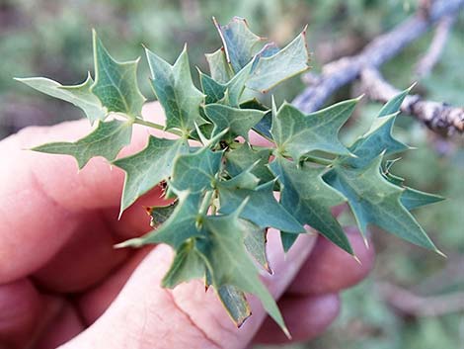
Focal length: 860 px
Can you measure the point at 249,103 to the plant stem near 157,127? approximately 20 millimeters
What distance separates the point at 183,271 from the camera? approximately 143 millimeters
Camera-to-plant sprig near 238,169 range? approximately 159 millimeters
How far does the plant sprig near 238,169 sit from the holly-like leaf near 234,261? approximately 25 millimeters
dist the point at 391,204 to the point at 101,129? approximately 55 millimeters
